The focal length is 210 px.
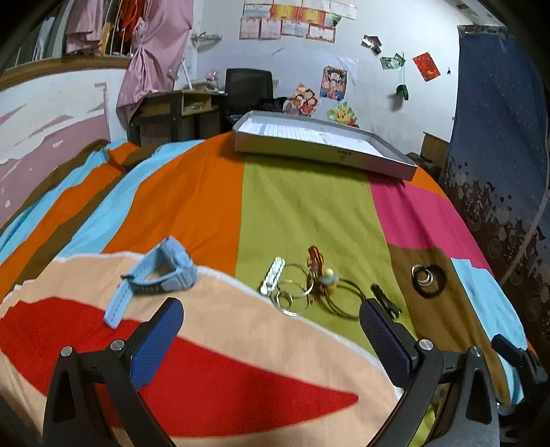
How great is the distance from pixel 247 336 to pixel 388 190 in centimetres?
33.1

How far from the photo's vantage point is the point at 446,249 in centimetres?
27.2

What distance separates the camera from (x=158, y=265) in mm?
203

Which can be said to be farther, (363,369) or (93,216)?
(93,216)

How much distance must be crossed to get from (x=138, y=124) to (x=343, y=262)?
127.6 cm

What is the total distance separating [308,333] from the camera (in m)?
0.19

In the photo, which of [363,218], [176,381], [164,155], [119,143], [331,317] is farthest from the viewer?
[119,143]

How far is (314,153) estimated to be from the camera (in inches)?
12.45

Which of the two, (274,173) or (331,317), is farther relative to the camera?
(274,173)

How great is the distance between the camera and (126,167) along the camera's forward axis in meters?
0.59

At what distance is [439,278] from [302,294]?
0.690 feet

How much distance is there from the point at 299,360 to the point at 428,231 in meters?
0.29

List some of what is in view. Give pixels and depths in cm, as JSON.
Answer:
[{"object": "orange charm", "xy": [332, 286], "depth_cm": 23.3}]

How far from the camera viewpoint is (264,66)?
5.159 feet

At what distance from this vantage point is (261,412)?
0.12m

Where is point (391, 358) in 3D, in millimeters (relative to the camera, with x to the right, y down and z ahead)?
(50, 50, 68)

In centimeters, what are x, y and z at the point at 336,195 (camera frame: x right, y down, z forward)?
(10.1, -6.9, 31.8)

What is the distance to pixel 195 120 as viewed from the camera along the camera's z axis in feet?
6.20
